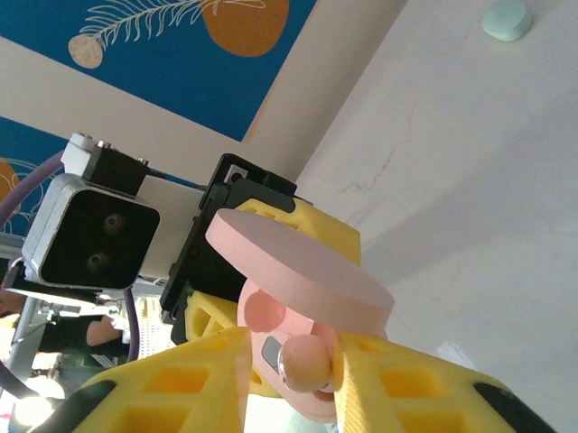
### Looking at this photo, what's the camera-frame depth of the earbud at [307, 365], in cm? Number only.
9.0

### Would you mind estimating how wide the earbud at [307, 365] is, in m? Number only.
0.013

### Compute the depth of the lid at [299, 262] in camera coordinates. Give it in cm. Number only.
8.7

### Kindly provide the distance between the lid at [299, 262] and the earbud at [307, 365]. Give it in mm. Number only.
27

